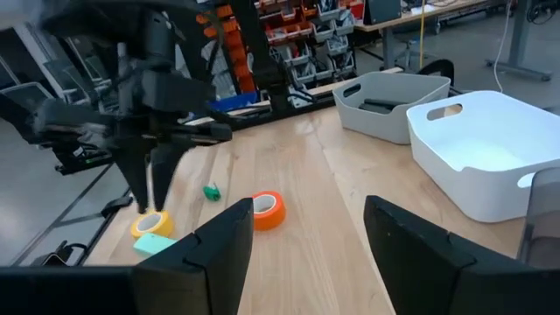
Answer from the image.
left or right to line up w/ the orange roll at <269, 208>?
Left, judging by the image.

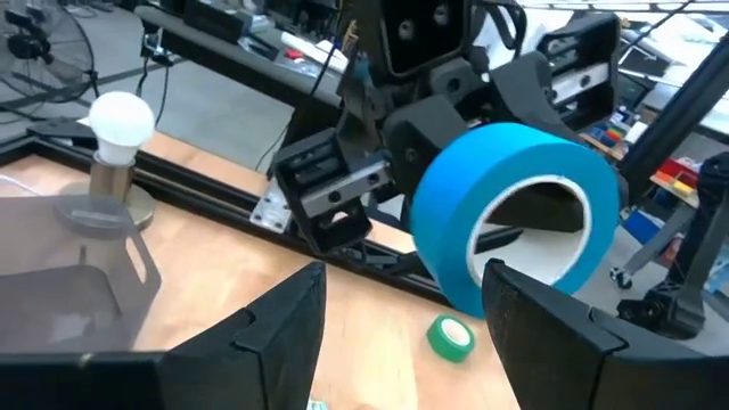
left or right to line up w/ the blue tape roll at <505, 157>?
Right, judging by the image.

